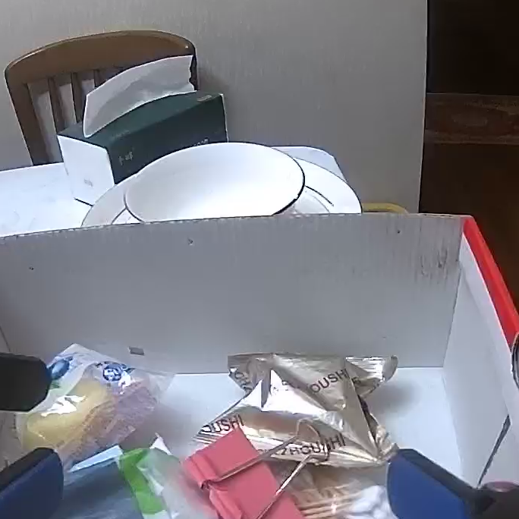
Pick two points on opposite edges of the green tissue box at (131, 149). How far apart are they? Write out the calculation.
Real span ≈ 16.4 cm
Endpoints: (66, 170), (225, 119)
Span in the image = √((225 − 66)² + (170 − 119)²) = 167 px
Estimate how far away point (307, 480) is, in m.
0.24
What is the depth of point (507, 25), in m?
2.34
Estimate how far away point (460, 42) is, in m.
2.44
